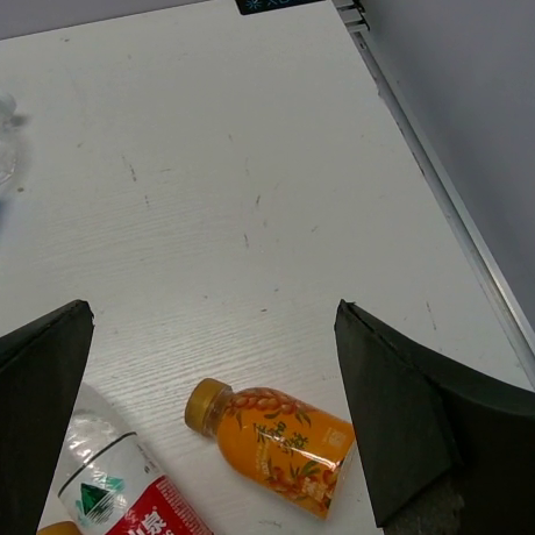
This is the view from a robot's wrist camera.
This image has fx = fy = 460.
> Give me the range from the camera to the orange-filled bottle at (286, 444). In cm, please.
28.8 cm
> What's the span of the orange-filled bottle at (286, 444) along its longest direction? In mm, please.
115 mm
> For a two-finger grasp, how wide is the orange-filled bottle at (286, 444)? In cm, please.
5.9 cm
